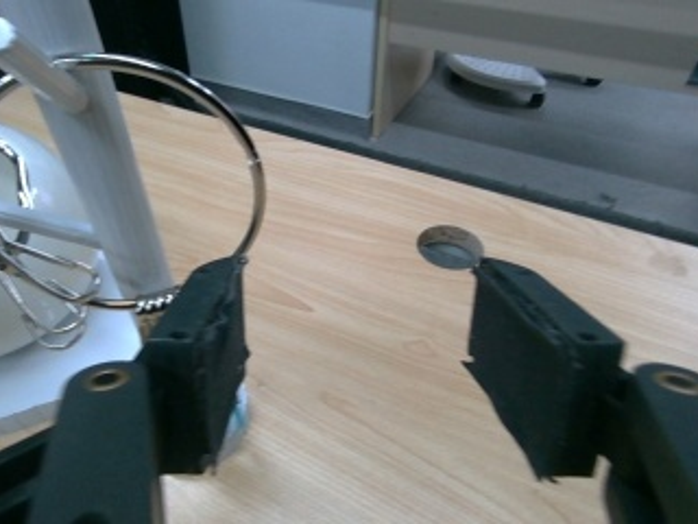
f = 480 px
Measured from the camera, the surface at (125, 158) is 14 cm away.
Relative to the camera, the surface at (223, 245) sits at a depth of 36 cm.
Seen from the camera, the surface at (531, 94) lies at a depth of 182 cm.
The nearer to the camera, of the surface at (605, 169) and the surface at (339, 322), is the surface at (339, 322).
The camera depth at the surface at (664, 442) is 6 cm.
